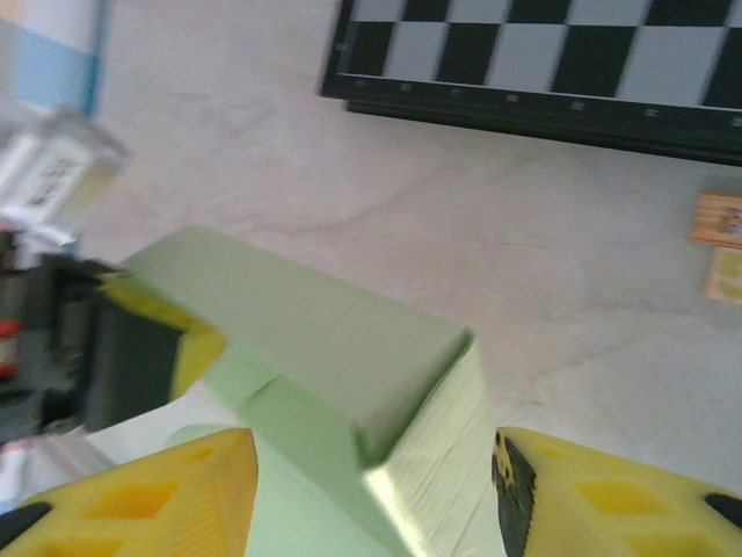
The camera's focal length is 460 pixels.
**Question:** After the wrist spins the camera 180 degrees about its viewing axis, where does the chessboard at (640, 72) appear, left or right?
**Answer:** Left

**Question:** Which side, left or right, should the arm veer to deliberately nudge the chessboard at (640, 72)?
**Answer:** Right

